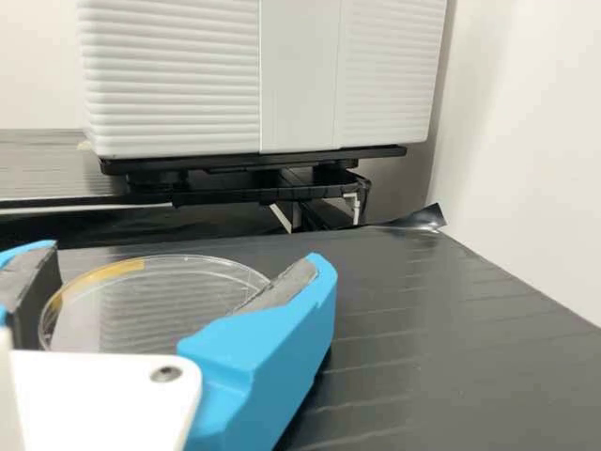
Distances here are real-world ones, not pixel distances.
Estimate the distance that separates the spot at 306,117 and the spot at 61,120. Answer in a sentence.
The spot at 306,117 and the spot at 61,120 sit about 88.9 cm from each other.
How much more distant from the viewpoint is the spot at 238,220 than the spot at 485,243? Answer in a sentence.
The additional distance from the camera to the spot at 238,220, beyond the spot at 485,243, is 42.4 cm.
How far from the camera would you say the spot at 306,117 is? Answer in a sentence.
The camera is separated from the spot at 306,117 by 35.7 cm.
Please estimate how far the spot at 485,243 lies from the spot at 238,220. Answer in a sentence.
A string stretched from the spot at 485,243 to the spot at 238,220 would measure 51.2 cm.
